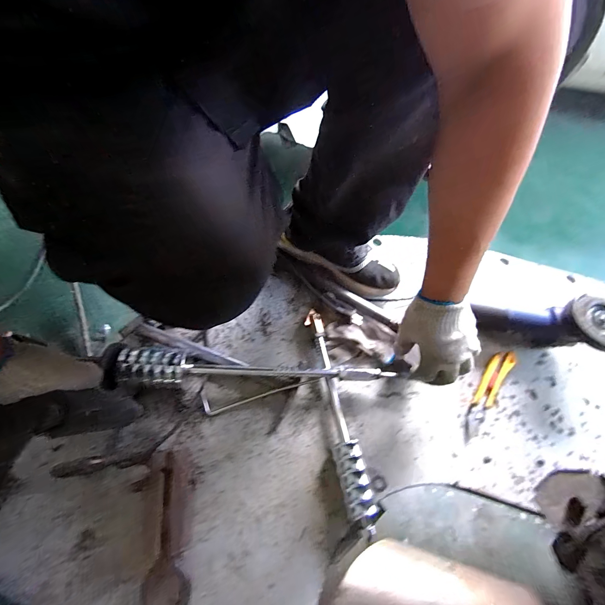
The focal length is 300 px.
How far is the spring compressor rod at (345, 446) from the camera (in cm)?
50.7
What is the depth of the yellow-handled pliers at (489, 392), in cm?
54.3
